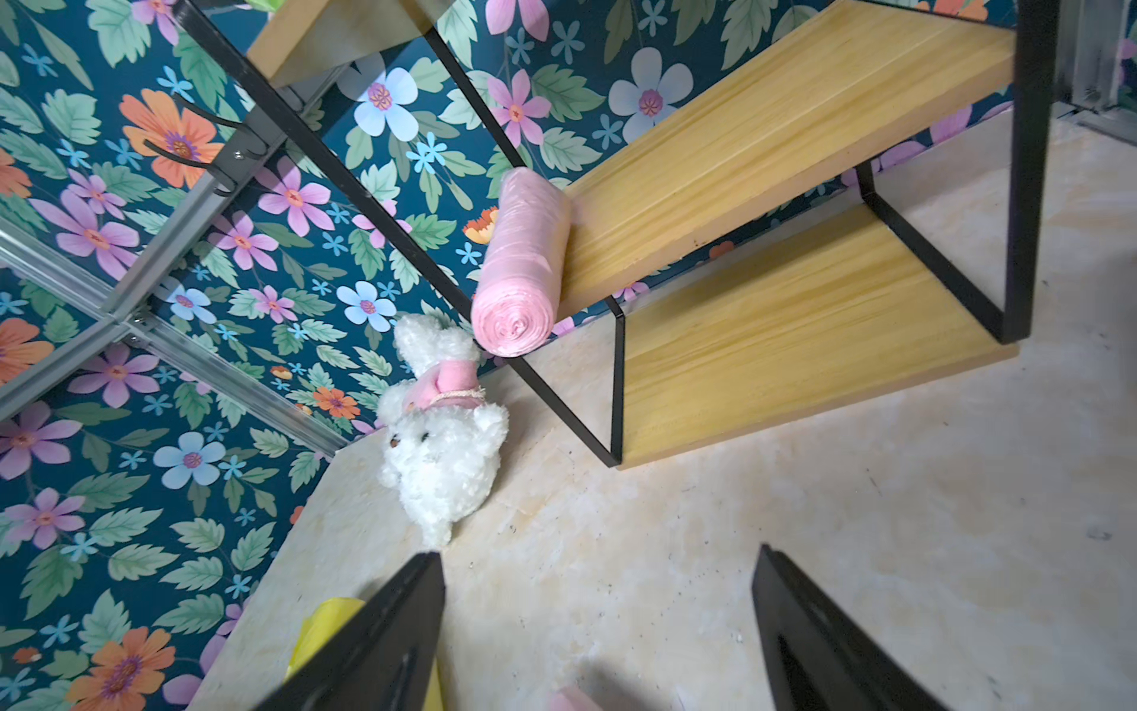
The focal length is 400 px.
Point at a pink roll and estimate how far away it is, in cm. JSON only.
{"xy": [519, 287], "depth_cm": 21.2}
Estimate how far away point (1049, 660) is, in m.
0.17
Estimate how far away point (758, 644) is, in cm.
23.0
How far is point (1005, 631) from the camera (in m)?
0.18
